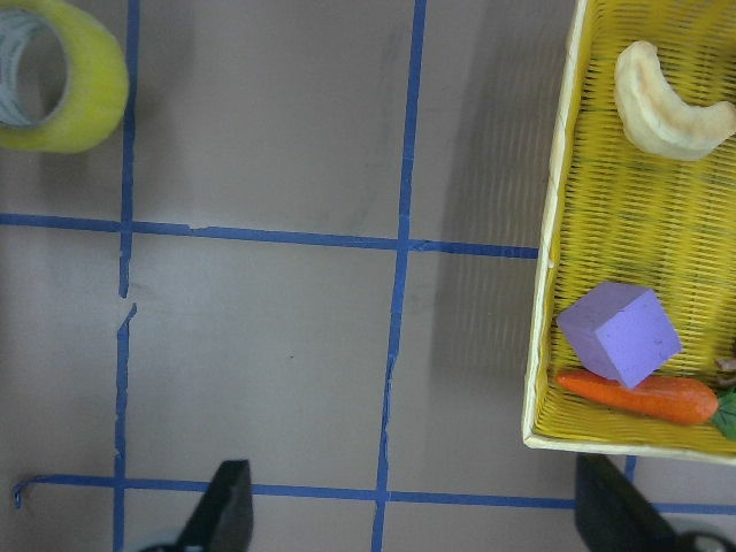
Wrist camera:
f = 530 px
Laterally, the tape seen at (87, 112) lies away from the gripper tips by 22 centimeters to the left.
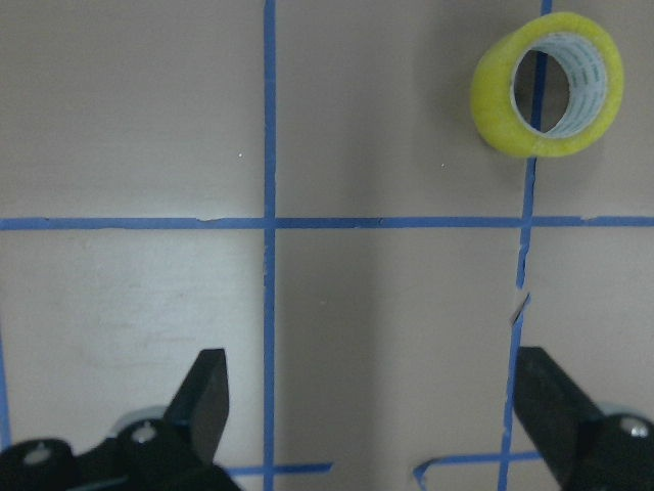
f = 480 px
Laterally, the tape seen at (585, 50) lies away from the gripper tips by 19 centimeters to the right.
